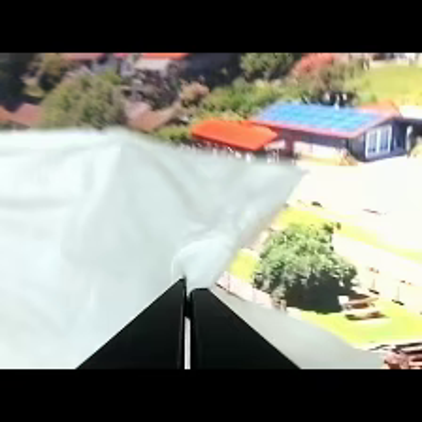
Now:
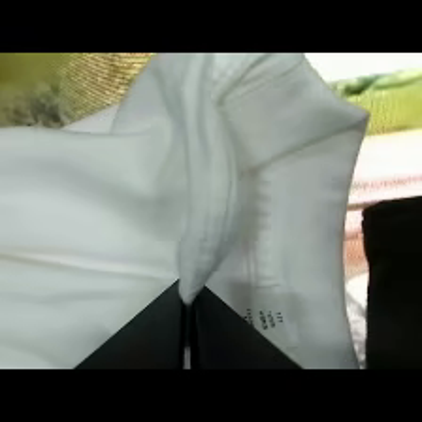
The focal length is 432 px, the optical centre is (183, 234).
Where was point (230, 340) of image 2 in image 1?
on the gripper
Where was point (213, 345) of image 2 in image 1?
on the gripper
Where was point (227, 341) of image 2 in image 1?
on the gripper
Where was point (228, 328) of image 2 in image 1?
on the gripper
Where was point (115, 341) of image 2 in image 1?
on the gripper
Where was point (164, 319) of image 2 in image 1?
on the gripper
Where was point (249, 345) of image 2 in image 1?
on the gripper
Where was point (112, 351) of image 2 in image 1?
on the gripper
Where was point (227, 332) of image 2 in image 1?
on the gripper
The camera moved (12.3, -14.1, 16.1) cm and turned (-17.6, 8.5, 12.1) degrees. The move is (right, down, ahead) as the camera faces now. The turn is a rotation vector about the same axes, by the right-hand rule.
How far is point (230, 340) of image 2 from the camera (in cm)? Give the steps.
In image 1: it moves with the camera, so can't triangulate
Depth ≈ 14.0 cm
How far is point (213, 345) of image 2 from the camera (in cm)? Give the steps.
In image 1: it moves with the camera, so can't triangulate
Depth ≈ 13.9 cm
